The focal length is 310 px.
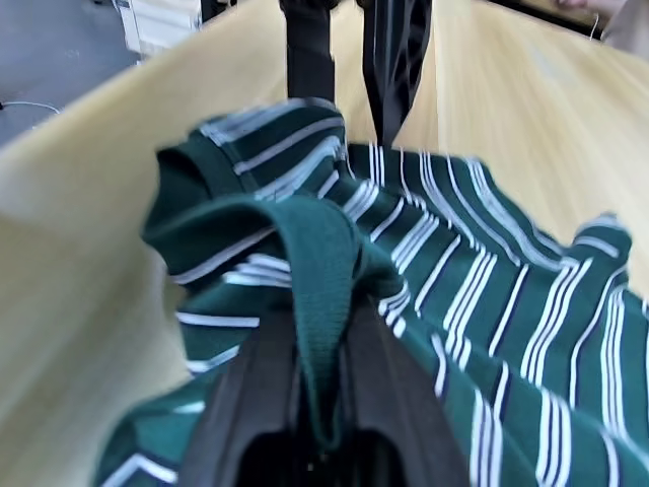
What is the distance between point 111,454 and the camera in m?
0.092

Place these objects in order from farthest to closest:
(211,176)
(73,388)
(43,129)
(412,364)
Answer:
(43,129), (211,176), (73,388), (412,364)

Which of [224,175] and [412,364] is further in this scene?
[224,175]

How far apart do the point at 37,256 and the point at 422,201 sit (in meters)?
0.188

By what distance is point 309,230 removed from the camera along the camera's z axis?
0.078 meters

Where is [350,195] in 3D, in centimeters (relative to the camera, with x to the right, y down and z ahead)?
(1.3, -3.5, 15.7)

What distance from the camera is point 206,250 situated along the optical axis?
113 millimetres

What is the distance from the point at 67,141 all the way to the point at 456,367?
218 mm

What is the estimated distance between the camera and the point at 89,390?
102 mm

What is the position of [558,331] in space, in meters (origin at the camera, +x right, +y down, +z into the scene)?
(0.098, 0.029, 0.129)

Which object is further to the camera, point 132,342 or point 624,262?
point 624,262

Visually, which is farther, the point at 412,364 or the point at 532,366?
the point at 532,366

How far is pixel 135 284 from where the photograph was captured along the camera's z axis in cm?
12.6

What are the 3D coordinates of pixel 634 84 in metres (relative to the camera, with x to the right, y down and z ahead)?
(0.494, -0.284, 0.476)

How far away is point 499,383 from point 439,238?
69 millimetres

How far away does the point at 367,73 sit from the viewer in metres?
0.169

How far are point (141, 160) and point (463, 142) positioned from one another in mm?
225

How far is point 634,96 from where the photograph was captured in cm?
42.8

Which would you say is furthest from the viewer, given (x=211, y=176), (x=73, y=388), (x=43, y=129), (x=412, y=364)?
(x=43, y=129)

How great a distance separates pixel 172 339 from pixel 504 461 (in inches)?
4.60

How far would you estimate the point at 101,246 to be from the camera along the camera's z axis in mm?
133

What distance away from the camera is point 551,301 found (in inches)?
5.50

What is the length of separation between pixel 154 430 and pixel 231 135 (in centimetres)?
11.7
